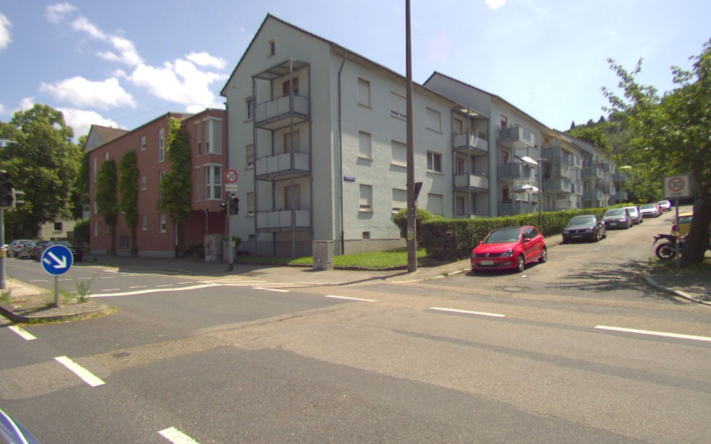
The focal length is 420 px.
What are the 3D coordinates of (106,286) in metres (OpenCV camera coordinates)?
(-8.38, 2.10, 14.14)

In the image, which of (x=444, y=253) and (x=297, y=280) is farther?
(x=444, y=253)

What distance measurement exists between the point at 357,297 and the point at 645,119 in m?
9.35

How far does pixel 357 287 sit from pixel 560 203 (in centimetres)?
3561

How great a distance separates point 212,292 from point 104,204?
27.5 metres

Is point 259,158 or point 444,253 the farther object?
point 259,158

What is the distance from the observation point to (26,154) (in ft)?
151

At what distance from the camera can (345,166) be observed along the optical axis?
69.6 feet

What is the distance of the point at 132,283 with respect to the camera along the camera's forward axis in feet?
50.5

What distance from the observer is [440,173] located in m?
28.7

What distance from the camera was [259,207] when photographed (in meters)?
24.1

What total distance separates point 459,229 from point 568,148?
3756cm

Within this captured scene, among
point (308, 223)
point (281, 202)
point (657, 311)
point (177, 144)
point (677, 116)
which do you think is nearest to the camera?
point (657, 311)

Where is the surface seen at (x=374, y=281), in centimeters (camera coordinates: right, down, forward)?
(66, 194, 1422)

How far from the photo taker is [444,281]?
1332cm

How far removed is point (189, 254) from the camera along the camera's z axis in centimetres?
2791

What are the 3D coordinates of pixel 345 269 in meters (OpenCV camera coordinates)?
(-0.40, 1.83, 16.55)

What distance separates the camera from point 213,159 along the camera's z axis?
25.8 meters

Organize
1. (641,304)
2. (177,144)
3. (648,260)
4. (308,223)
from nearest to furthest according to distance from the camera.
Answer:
1. (641,304)
2. (648,260)
3. (308,223)
4. (177,144)

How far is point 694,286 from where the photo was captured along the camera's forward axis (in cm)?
993

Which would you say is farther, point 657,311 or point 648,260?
point 648,260

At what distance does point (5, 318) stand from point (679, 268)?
1675 cm

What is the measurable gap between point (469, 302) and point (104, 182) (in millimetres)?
32630
